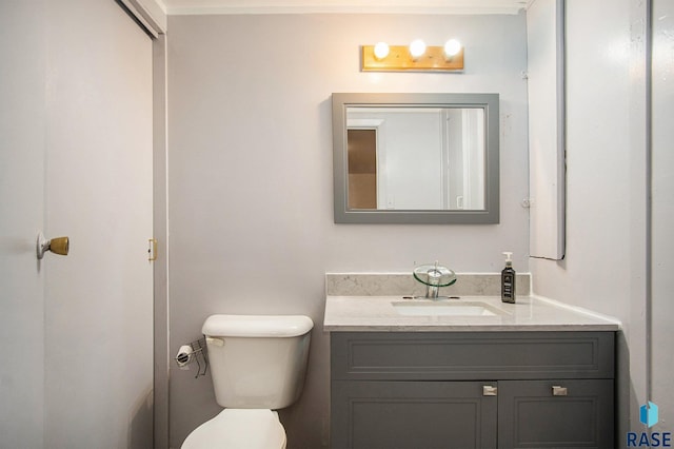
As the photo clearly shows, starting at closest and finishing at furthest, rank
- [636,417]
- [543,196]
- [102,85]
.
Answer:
[636,417]
[102,85]
[543,196]

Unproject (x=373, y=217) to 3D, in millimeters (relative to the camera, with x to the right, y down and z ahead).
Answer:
(174, -33, 1703)

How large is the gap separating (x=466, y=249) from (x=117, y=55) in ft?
5.70

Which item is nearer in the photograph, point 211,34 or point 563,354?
point 563,354

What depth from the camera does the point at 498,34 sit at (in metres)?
1.73

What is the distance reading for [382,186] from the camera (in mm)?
1702

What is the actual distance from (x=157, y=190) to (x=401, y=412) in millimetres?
1436

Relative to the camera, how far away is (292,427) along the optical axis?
172 cm

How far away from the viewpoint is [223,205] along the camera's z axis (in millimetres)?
1728

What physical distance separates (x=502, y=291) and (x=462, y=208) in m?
0.42

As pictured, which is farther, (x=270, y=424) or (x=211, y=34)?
(x=211, y=34)

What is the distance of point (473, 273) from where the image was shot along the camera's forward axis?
1726 millimetres

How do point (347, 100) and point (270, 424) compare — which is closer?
point (270, 424)

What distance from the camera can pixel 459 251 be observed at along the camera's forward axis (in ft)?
5.68

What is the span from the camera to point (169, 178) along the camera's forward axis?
5.67 ft

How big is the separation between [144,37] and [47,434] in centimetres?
160

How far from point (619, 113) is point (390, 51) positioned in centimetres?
98

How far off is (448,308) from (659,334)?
72 centimetres

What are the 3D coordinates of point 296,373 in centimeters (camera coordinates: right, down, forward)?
(-18, 66, 158)

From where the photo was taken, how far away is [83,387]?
122 cm

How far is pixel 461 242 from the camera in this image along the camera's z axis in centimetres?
173

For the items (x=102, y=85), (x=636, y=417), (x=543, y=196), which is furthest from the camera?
(x=543, y=196)

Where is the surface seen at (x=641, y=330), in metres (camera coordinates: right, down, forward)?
(0.93, 0.32, 1.09)
